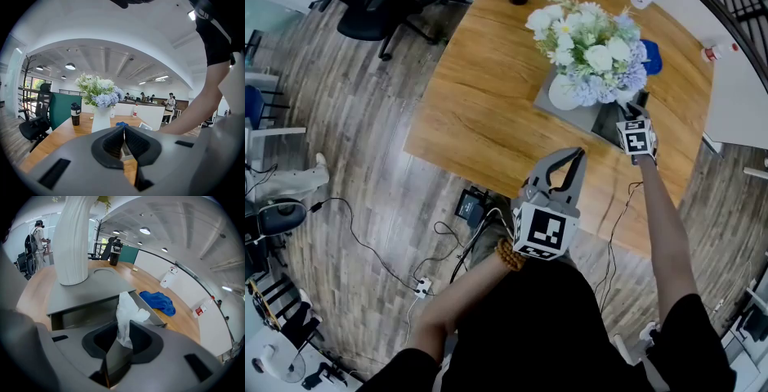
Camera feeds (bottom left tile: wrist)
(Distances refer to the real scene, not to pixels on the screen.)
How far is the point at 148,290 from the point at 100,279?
0.868 feet

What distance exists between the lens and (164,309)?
0.672ft

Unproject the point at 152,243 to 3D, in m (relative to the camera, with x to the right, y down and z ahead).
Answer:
(2.930, -4.690, 4.170)

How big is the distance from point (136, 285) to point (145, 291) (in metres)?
0.085

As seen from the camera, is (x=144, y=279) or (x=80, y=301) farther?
(x=144, y=279)

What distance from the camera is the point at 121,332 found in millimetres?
97

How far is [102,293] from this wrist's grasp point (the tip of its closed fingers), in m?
0.073

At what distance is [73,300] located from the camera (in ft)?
0.324

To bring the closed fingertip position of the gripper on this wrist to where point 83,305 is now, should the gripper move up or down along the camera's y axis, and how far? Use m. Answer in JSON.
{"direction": "up", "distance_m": 0.027}

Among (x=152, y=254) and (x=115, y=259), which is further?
(x=152, y=254)

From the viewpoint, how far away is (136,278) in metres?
0.393

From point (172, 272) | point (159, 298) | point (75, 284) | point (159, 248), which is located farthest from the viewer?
point (159, 248)

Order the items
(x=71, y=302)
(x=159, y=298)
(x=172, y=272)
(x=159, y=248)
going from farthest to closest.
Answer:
1. (x=159, y=248)
2. (x=172, y=272)
3. (x=159, y=298)
4. (x=71, y=302)

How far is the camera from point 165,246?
11.232ft

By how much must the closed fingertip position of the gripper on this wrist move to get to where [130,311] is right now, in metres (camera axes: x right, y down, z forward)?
(0.025, -0.015, 0.004)

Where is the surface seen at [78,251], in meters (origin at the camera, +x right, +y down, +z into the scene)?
(-0.095, -0.087, 0.091)

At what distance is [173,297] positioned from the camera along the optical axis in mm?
343

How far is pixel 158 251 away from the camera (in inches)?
162.37

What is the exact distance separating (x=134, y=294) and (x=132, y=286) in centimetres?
3.0

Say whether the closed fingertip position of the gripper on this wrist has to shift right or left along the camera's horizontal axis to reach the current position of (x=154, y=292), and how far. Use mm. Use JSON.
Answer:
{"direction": "right", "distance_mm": 201}

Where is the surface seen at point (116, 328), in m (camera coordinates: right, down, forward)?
(-0.010, 0.066, 0.096)

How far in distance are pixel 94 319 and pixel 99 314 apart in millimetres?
18

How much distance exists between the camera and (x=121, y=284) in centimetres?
18.9

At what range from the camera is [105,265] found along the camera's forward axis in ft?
1.416

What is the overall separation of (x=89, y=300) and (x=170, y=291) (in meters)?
0.593

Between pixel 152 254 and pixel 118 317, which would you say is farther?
pixel 152 254

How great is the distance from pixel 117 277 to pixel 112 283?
49 mm
